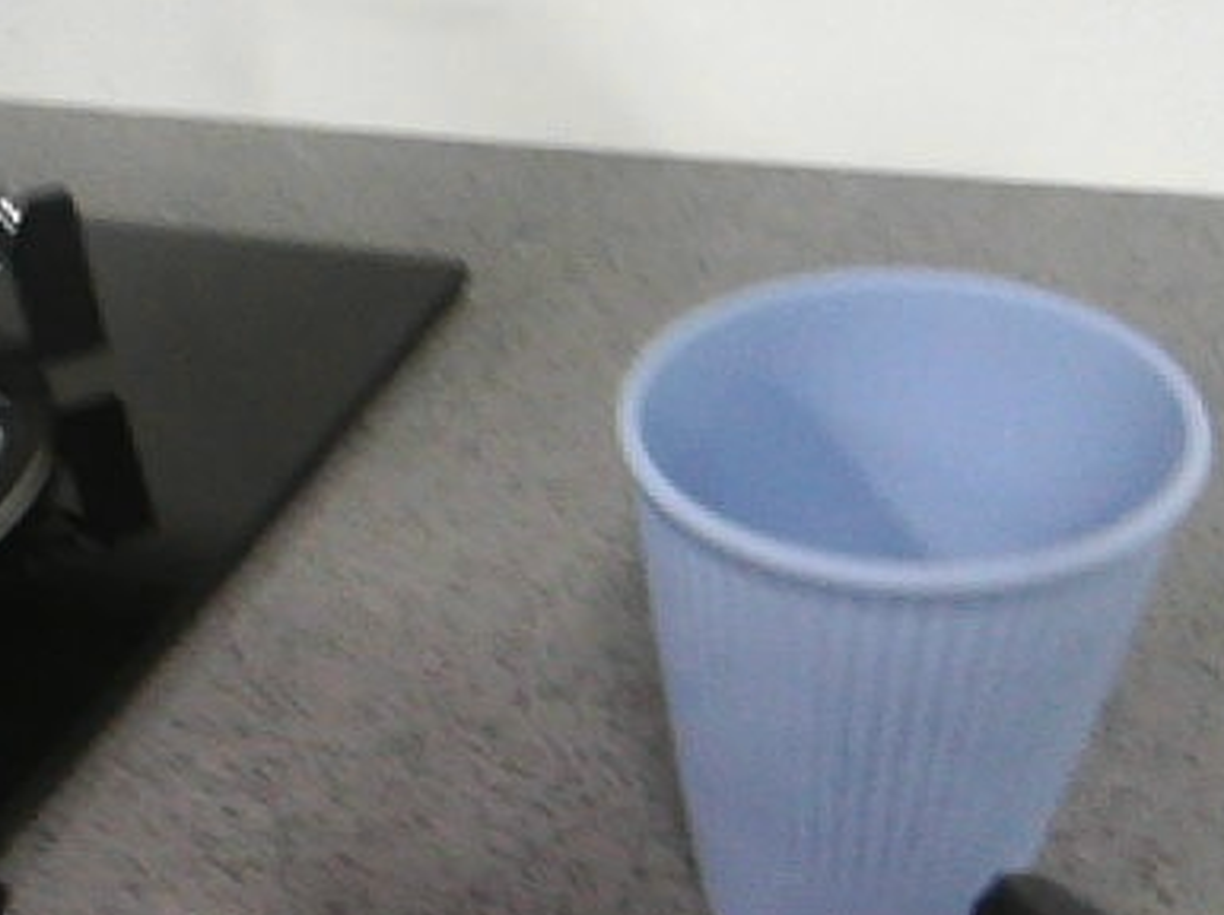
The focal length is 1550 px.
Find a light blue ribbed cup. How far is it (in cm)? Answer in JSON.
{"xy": [917, 478], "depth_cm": 27.6}
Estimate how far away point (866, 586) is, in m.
0.199
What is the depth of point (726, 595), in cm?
21.4
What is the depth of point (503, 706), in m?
0.339
